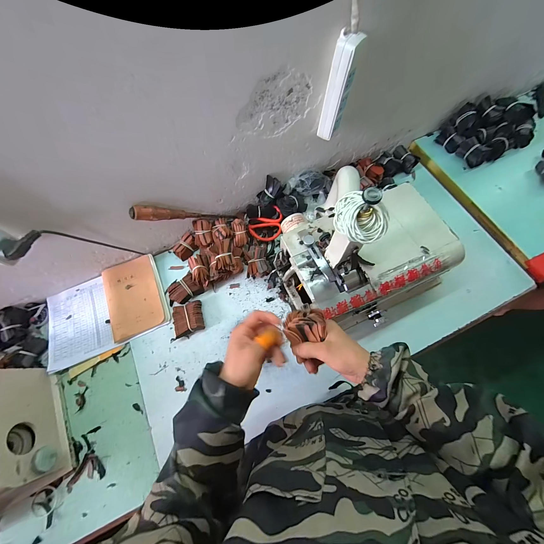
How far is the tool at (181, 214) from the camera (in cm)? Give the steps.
Edges: (129, 215), (237, 215)
Real size across the view ≈ 27.5 cm
Size in the image = 237 - 129 = 108 px
Focal length ≈ 240 px
Depth = focal length * real size / size in the image = 240 * 27.5 / 108 = 61.1 cm
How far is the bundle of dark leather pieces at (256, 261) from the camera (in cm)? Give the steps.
Edges: (258, 245), (258, 278)
Real size across the view ≈ 8.7 cm
Size in the image = 278 - 245 = 33 px
Depth = focal length * real size / size in the image = 240 * 8.7 / 33 = 63.3 cm
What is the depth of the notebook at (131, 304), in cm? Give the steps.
Edges: (122, 263), (144, 332)
Real size across the view ≈ 19.6 cm
Size in the image = sqrt((144 - 122)^2 + (332 - 263)^2) = 72 px
Depth = focal length * real size / size in the image = 240 * 19.6 / 72 = 65.3 cm
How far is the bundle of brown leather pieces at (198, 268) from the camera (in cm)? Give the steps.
Edges: (194, 254), (205, 288)
Real size across the view ≈ 9.2 cm
Size in the image = sqrt((205 - 194)^2 + (288 - 254)^2) = 36 px
Depth = focal length * real size / size in the image = 240 * 9.2 / 36 = 61.3 cm
